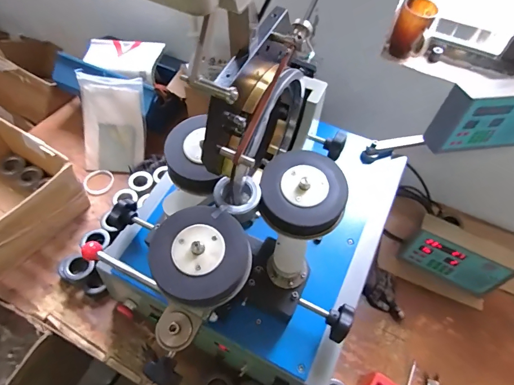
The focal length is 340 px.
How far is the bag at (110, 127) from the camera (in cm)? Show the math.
Edge pixels: (110, 77), (115, 172)
Physical span: about 28.7 cm
Span in pixels = sqrt((115 - 110)^2 + (172 - 77)^2) = 95 px
Distance = focal length * physical span / span in pixels = 340 * 28.7 / 95 = 102.7 cm
